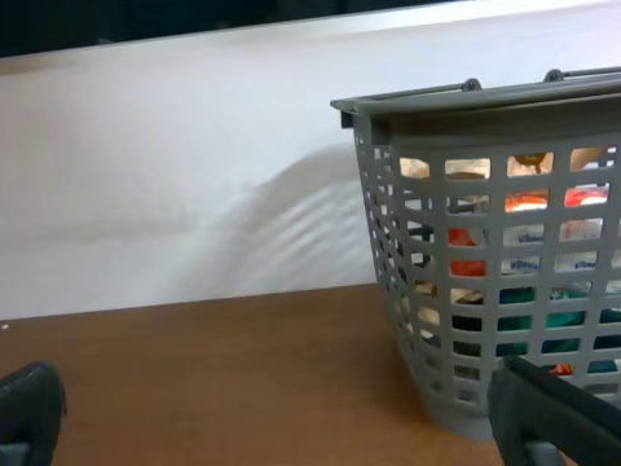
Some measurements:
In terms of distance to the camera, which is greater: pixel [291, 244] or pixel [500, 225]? pixel [291, 244]
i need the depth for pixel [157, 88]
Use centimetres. 55.6 centimeters
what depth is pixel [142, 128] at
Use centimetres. 57.1 centimeters
